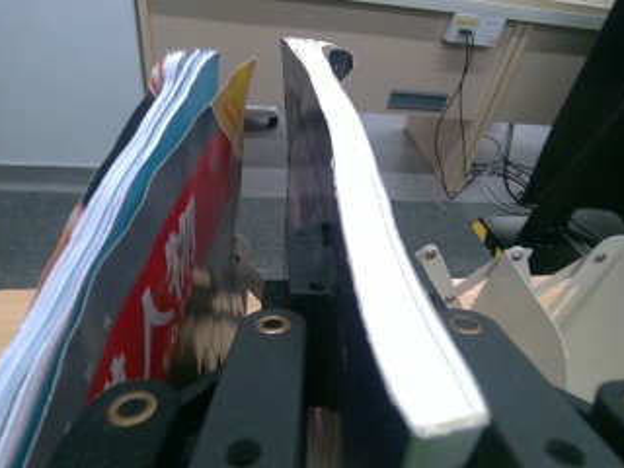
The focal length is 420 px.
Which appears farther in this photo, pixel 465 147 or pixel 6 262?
pixel 465 147

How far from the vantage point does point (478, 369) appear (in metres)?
0.064

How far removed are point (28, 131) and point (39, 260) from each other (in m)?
0.453

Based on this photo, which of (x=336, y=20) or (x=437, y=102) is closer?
(x=336, y=20)

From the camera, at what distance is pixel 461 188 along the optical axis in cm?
183.5

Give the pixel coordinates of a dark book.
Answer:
[353, 264]

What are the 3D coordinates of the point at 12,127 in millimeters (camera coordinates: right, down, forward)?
(-978, -347, 1335)

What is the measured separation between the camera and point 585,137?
4.337 feet

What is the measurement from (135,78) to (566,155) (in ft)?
4.575

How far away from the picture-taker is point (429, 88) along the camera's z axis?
1487mm

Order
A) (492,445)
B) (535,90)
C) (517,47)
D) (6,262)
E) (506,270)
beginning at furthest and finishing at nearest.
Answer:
(535,90), (517,47), (6,262), (506,270), (492,445)

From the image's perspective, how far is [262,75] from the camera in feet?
4.452

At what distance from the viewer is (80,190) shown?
1.496 m

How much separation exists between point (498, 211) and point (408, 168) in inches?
16.82

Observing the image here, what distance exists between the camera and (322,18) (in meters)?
1.267

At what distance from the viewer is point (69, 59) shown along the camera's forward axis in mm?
1223

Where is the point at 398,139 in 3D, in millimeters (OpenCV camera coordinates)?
(433, -473, 2122)

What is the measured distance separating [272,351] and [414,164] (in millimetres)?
2001
